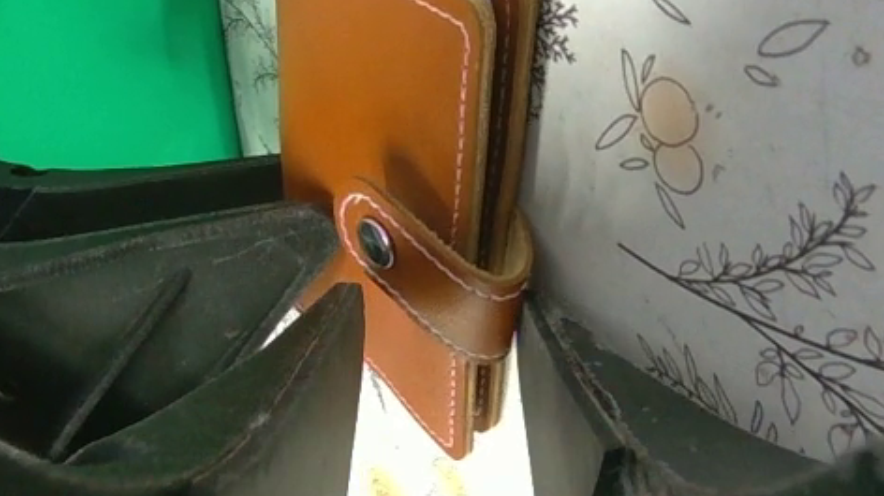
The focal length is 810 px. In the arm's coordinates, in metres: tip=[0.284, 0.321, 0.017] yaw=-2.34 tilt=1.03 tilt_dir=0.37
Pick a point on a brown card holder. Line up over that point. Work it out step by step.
Brown card holder: at (407, 12)
Spot straight below the gripper: (441, 299)
Offset right in the picture ≈ -0.011 m
Offset up in the picture ≈ 0.050 m
Picture right, in the arm's axes = (cos(yaw), sin(yaw)) = (cos(-2.34), sin(-2.34)) = (-0.696, -0.718)
Picture up, in the arm's axes = (-sin(yaw), cos(yaw)) = (0.718, -0.696)
Move = offset right · picture right + offset up · picture up = -0.011 · (-0.696, -0.718) + 0.050 · (0.718, -0.696) = (0.044, -0.027) m
New position = tip + move = (0.284, 0.321) + (0.044, -0.027) = (0.328, 0.294) m
Length of the move = √(0.044² + (-0.027)²) = 0.052 m
Lined up before moving (within 0.02 m)? 0.052 ≥ 0.02, so no
